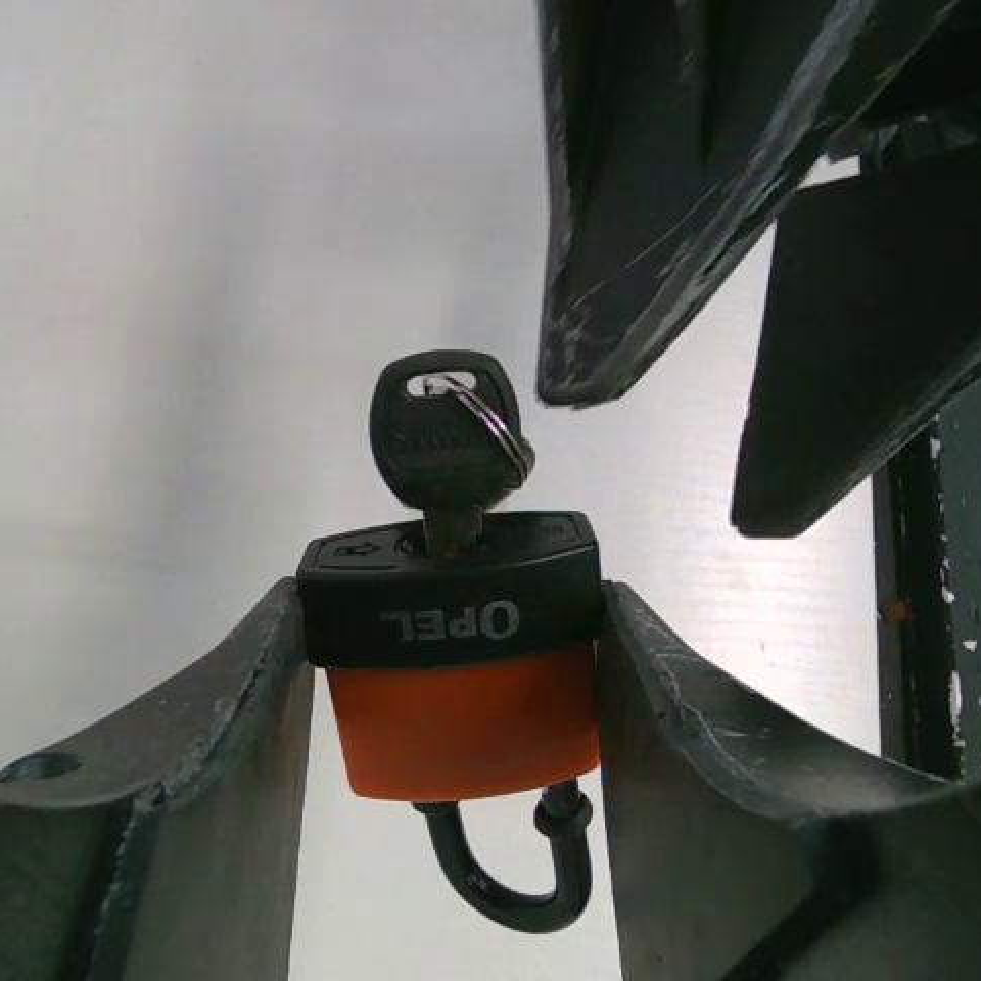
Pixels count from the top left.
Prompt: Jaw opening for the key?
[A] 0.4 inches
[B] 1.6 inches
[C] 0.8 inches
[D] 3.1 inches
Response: C

